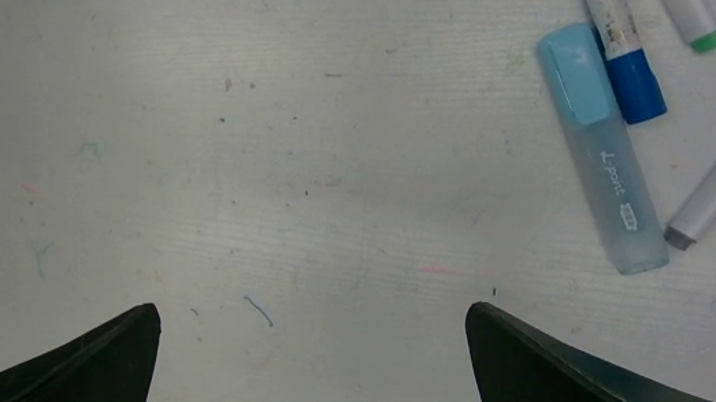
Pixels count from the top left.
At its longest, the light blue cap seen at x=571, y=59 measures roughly 4.5 cm.
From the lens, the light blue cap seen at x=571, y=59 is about 23.8 cm away.
